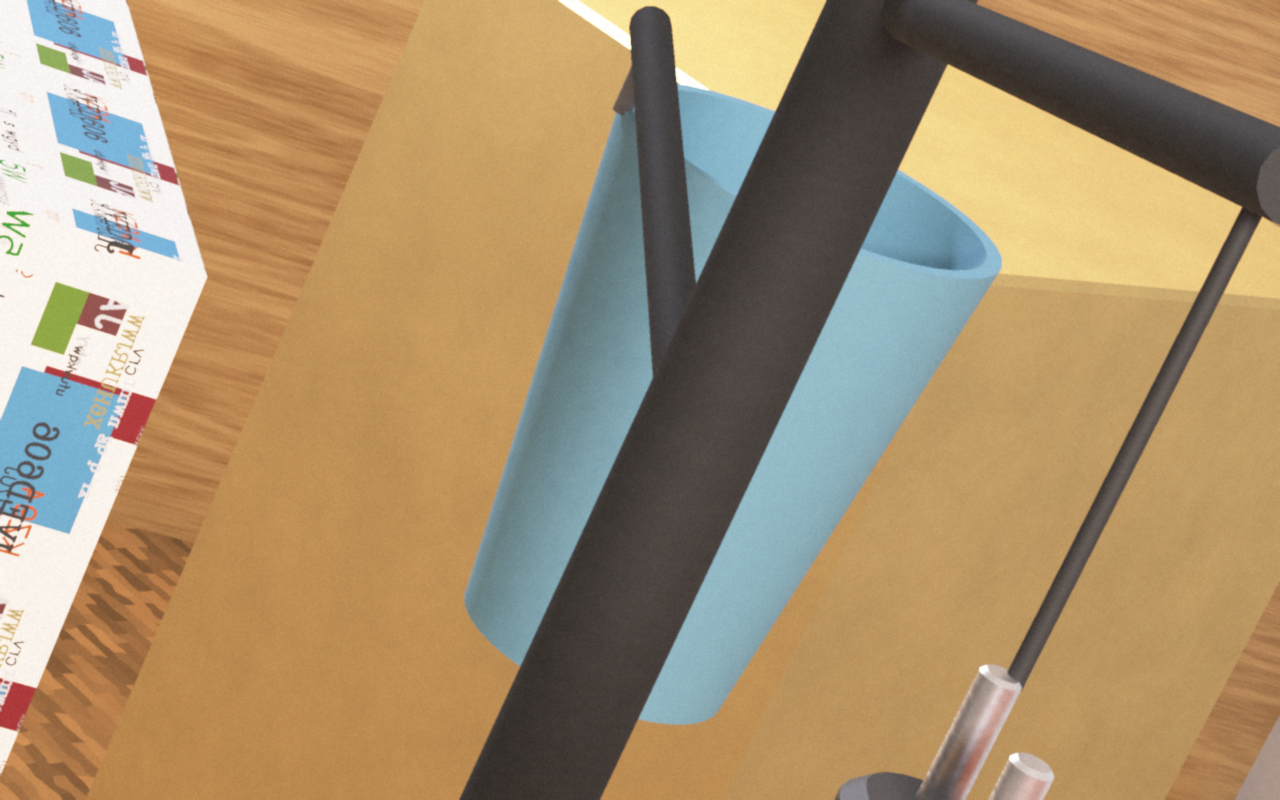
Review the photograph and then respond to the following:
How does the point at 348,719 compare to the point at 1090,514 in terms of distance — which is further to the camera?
the point at 348,719

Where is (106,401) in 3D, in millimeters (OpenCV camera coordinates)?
(-84, 0, 603)

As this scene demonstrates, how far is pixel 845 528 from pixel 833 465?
100.2 centimetres

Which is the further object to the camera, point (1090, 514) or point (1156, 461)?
point (1156, 461)

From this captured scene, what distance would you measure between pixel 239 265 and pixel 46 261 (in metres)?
3.016

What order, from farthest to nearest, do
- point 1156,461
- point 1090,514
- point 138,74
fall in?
point 1156,461 → point 138,74 → point 1090,514

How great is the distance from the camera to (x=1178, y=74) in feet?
12.426

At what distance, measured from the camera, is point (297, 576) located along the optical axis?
73.52 inches

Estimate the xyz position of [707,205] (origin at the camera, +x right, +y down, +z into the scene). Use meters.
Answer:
(0.011, -0.032, 0.634)

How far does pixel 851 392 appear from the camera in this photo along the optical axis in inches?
25.44

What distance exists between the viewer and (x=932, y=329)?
648mm

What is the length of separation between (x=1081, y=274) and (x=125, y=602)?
1.958 m

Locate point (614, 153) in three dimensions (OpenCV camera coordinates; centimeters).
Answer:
(-0.4, -4.2, 65.3)

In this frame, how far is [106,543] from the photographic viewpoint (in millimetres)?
3619

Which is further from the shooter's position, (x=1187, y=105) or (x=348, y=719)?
(x=348, y=719)

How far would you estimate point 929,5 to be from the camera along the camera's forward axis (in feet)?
1.538

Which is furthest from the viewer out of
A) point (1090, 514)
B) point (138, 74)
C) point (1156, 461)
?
point (1156, 461)

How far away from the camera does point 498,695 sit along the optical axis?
178.1 cm

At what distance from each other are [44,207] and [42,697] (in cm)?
272.7

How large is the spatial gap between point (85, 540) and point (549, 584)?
0.295 ft

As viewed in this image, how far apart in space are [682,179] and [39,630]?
0.417ft

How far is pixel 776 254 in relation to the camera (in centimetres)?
50.1

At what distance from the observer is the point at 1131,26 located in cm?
374.9
